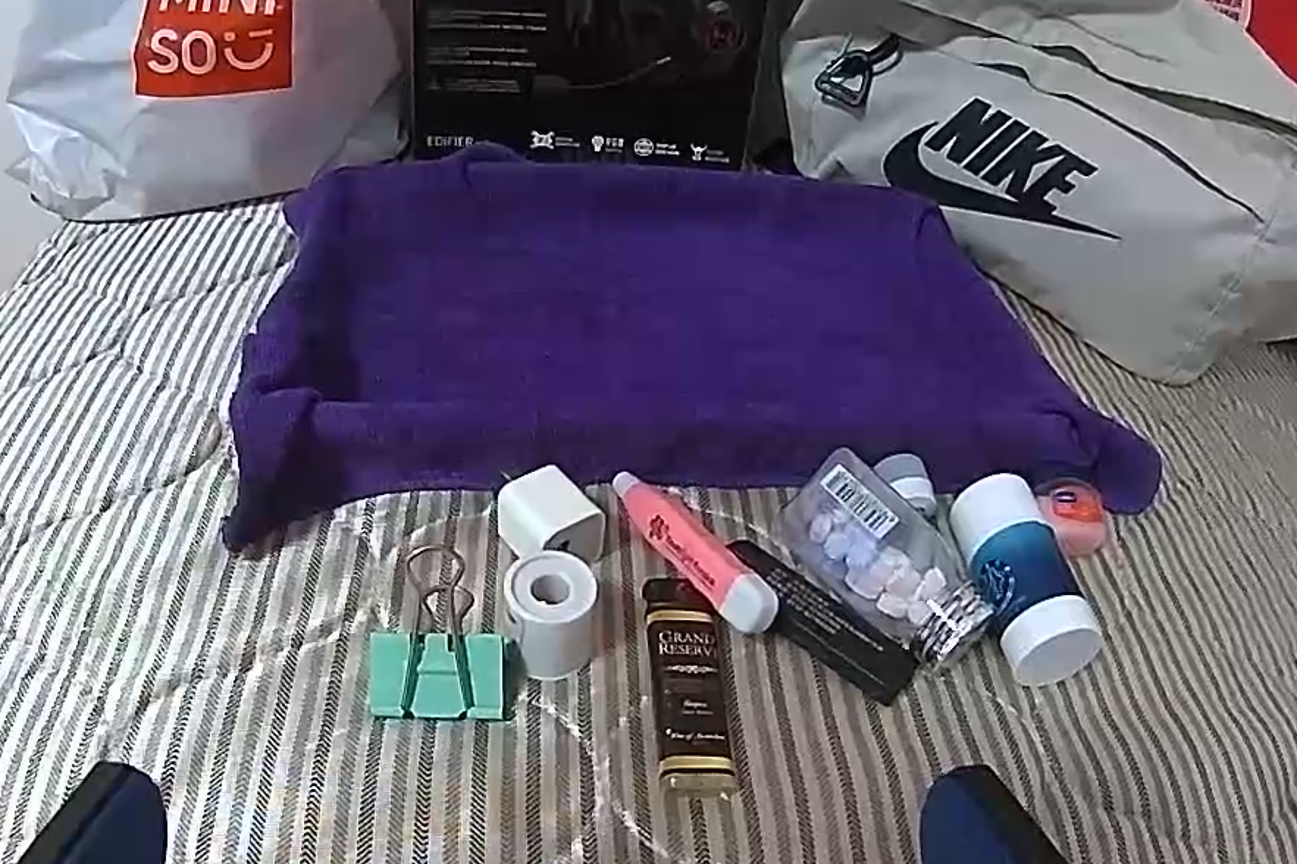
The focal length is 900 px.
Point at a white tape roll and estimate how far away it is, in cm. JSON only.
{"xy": [547, 591], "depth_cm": 28.3}
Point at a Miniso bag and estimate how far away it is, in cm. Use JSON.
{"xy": [204, 46], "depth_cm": 39.4}
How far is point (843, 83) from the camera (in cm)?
47.9
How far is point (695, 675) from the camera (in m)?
0.28
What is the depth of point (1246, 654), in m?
0.30
